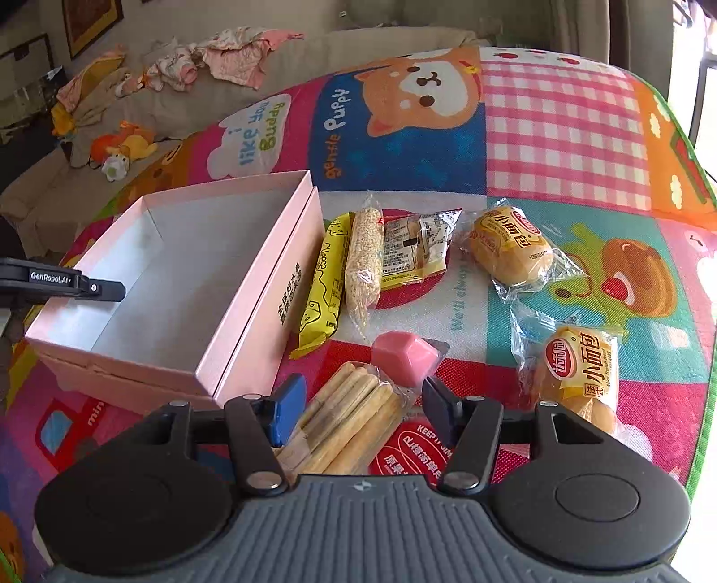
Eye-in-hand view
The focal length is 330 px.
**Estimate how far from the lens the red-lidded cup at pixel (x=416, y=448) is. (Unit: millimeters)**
146 millimeters

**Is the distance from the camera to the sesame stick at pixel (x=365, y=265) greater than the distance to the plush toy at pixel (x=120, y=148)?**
no

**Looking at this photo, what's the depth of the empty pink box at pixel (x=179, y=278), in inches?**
11.1 inches

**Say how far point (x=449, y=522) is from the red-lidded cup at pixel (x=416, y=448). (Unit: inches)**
4.2 inches

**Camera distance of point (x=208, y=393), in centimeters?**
13.3 centimeters

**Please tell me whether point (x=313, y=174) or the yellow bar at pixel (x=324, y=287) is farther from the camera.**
point (x=313, y=174)

